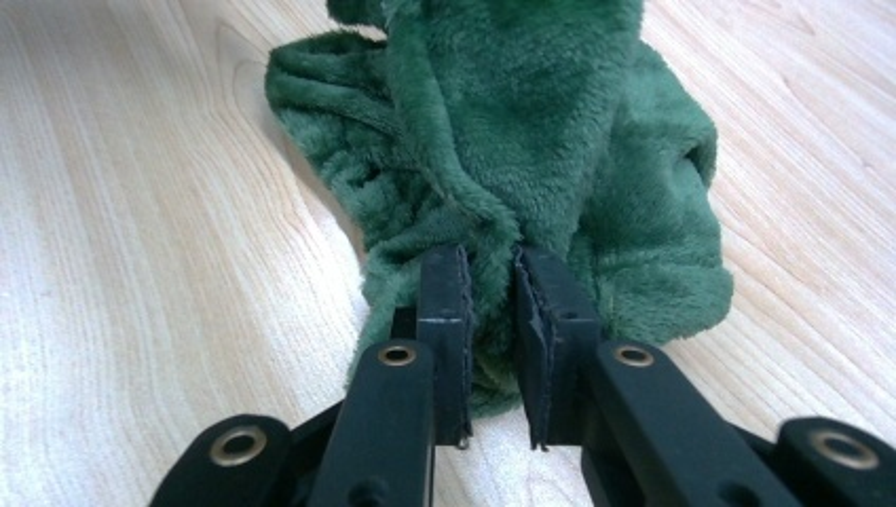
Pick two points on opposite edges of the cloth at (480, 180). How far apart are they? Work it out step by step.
Real span ~ 10.8 cm
Edge pixels: (359, 225), (695, 102)
Span in the image = sqrt((695 - 359)**2 + (225 - 102)**2) = 358 px
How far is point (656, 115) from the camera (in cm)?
11.3
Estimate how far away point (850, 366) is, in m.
0.160
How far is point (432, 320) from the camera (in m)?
0.074
